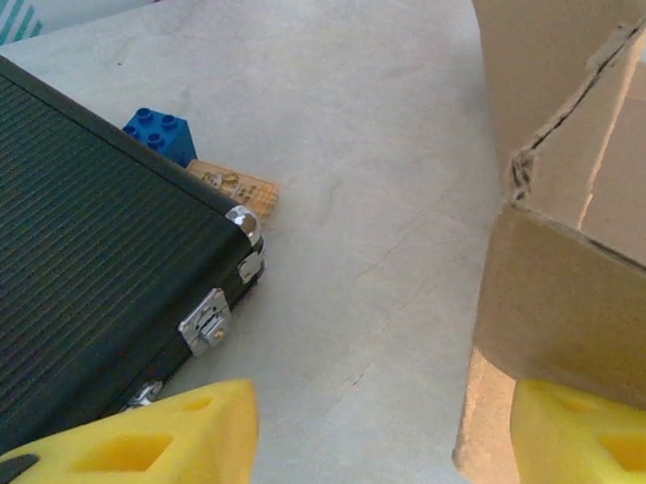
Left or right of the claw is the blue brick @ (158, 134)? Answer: Left for the blue brick @ (158, 134).
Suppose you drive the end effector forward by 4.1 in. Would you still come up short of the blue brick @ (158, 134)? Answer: yes
